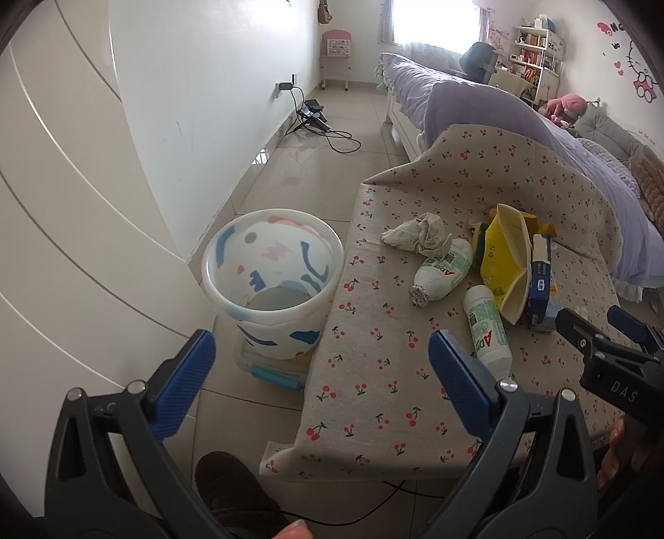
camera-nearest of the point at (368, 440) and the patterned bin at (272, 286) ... The point at (368, 440)
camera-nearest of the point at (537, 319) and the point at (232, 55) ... The point at (537, 319)
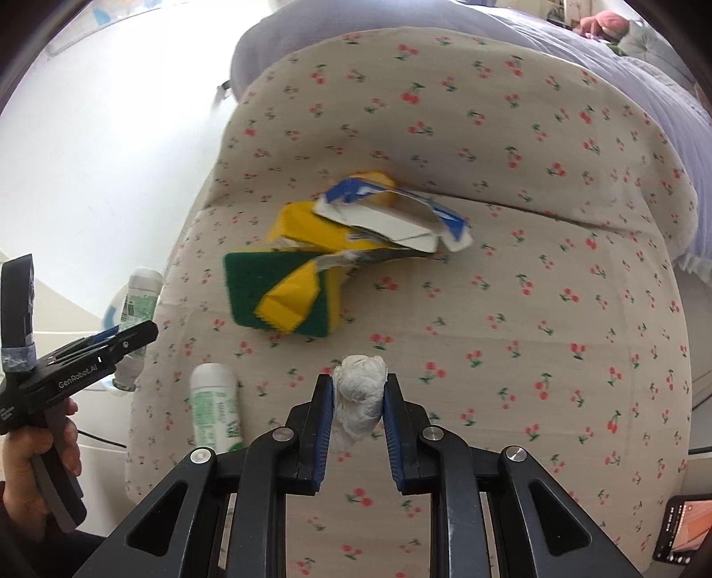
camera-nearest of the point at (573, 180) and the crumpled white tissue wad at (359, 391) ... The crumpled white tissue wad at (359, 391)
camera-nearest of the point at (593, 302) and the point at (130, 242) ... The point at (593, 302)
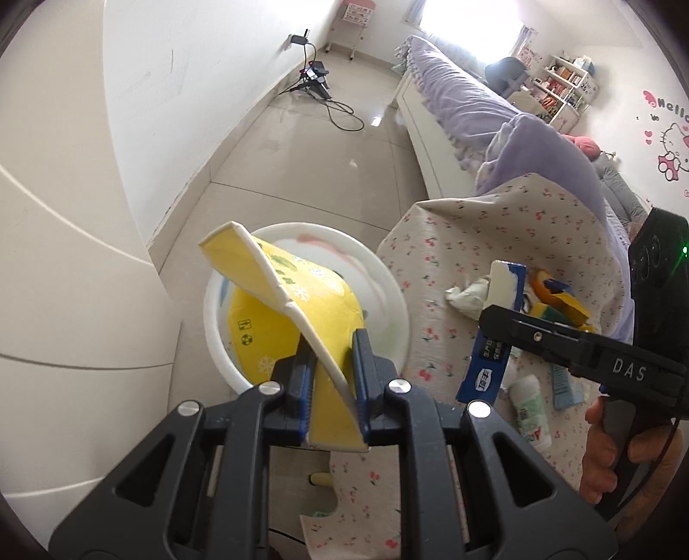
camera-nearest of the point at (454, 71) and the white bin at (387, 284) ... The white bin at (387, 284)
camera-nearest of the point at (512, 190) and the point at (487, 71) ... The point at (512, 190)
